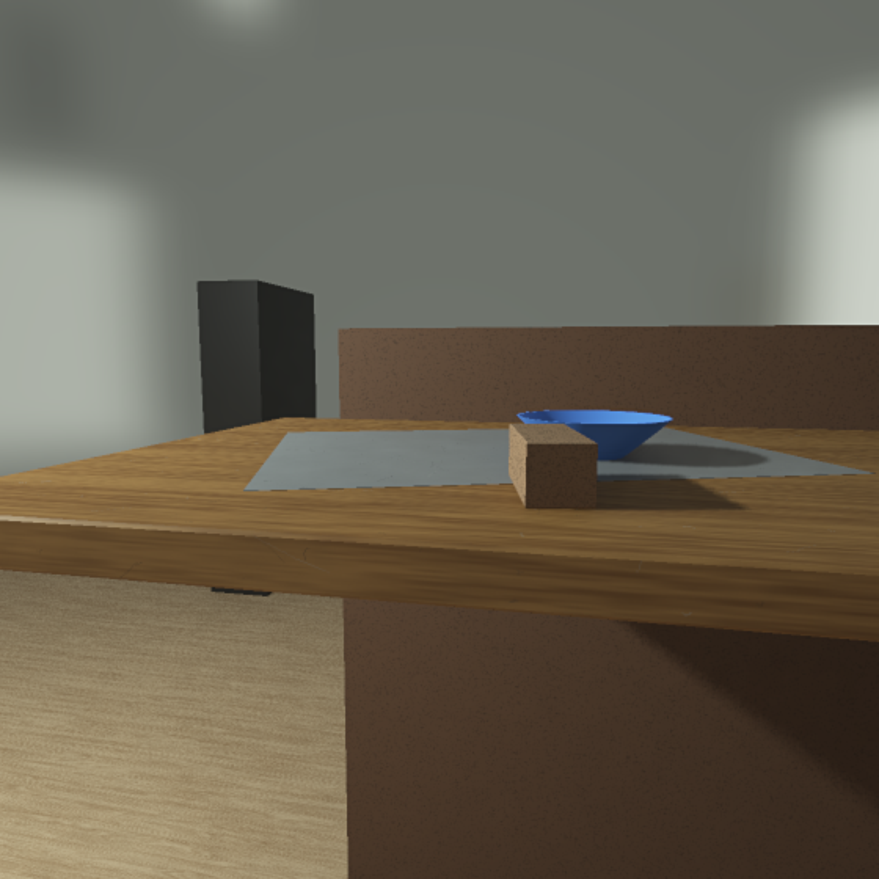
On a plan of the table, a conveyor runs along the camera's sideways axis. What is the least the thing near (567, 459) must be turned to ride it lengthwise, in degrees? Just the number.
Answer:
89
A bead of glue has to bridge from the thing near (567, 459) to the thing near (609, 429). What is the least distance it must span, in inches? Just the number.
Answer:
1.5
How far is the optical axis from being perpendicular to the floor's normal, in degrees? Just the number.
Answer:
7
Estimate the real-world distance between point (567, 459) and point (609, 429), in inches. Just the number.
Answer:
5.7
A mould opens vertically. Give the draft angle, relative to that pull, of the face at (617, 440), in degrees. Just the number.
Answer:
49
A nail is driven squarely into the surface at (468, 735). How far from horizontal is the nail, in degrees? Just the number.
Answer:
0
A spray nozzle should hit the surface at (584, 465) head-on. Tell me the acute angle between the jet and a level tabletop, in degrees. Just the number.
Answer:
0
